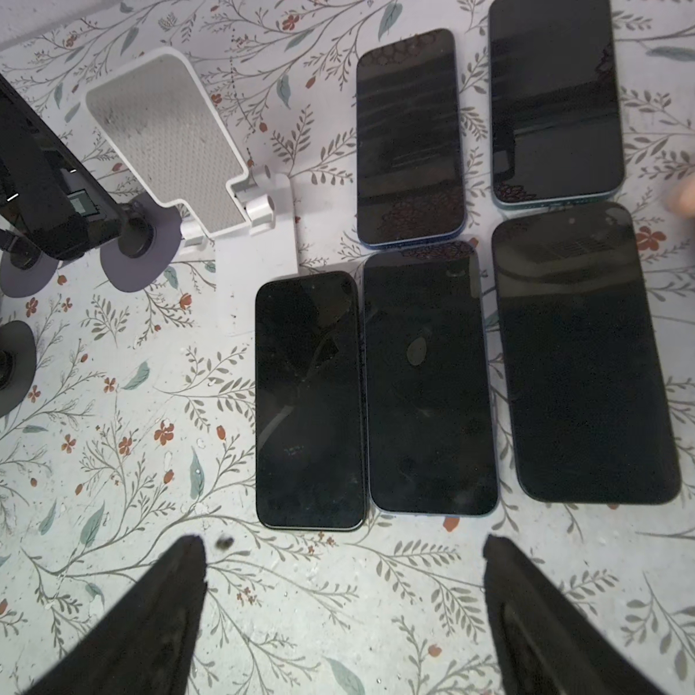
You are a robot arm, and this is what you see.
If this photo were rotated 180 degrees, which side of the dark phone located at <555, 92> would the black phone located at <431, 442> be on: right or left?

right

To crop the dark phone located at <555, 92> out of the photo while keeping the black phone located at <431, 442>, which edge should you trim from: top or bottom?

top

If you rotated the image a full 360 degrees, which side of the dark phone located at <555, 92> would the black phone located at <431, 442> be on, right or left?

left

